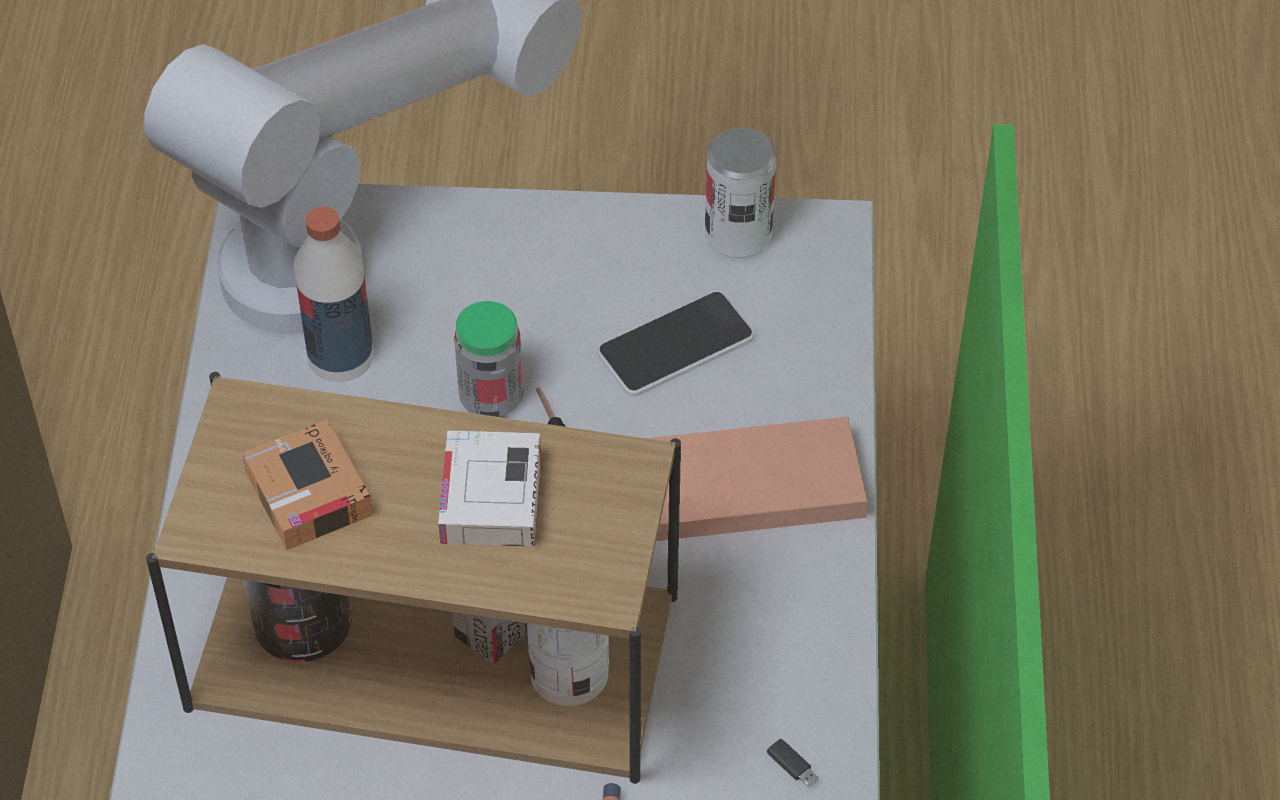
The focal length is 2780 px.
If I'm looking through this camera, how far away is the box seen at (490, 488)?
Options: 15 feet | 7 feet | 31 feet
7 feet

The spot at pixel (354, 655) is how far from the camera?
Options: 2 feet | 4 feet | 14 feet | 8 feet
8 feet

I need the actual distance from the box seen at (490, 488) to the jar seen at (488, 359), not the on-screen one. A rough figure will do.
1 foot

what depth is the phone seen at (675, 343) at
Options: 9 feet | 2 feet | 1 foot | 4 feet
9 feet

I want to know how far the jar seen at (488, 359) is from the camera.
Options: 14 feet | 8 feet | 5 feet
8 feet

Which is more close to camera, the spot at pixel (58, 203) or the spot at pixel (481, 357)?
Options: the spot at pixel (58, 203) | the spot at pixel (481, 357)
the spot at pixel (481, 357)

What's the depth of the spot at pixel (275, 252) in this frame?
Options: 15 feet | 25 feet | 5 feet | 9 feet
9 feet

What's the depth of the spot at pixel (590, 130) in this frame?
Options: 12 feet | 25 feet
12 feet

